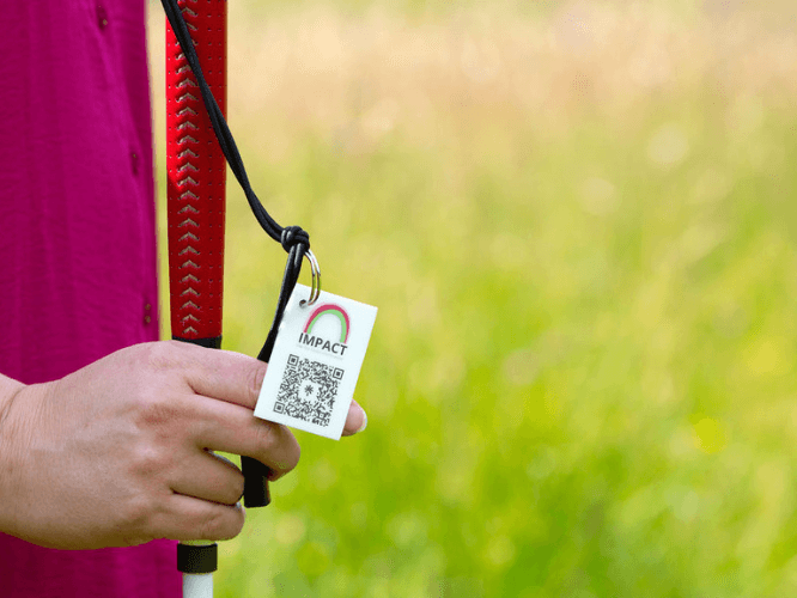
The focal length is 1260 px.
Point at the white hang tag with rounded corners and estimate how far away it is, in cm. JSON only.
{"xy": [316, 362], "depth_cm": 49.0}
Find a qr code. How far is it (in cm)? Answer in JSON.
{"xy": [308, 390], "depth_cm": 48.9}
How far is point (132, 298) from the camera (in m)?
0.622
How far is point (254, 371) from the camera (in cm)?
48.8
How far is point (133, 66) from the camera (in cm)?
64.6
